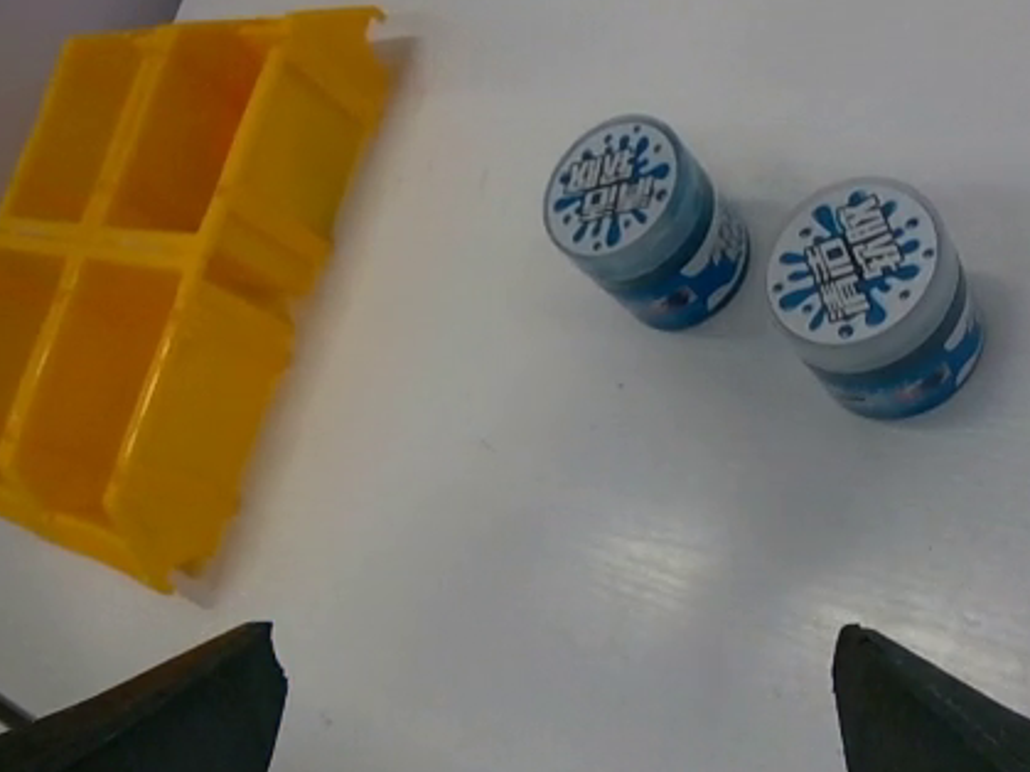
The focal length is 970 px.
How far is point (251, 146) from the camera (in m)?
0.509
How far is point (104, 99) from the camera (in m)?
0.659
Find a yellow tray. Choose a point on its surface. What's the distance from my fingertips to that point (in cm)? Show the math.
Where the fingertips would meet: at (553, 648), depth ≈ 14.9 cm
Yellow tray: at (151, 286), depth ≈ 56.3 cm
Forward = object depth − fingertip depth = 56.3 − 14.9 = 41.4 cm
Right of the fingertips ≈ -25.3 cm
Down from the fingertips ≈ -15.9 cm
Total distance = √(forward² + right² + down²) = √(41.4² + (-25.3)² + (-15.9)²) = 51.1 cm
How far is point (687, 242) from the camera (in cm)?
38.1
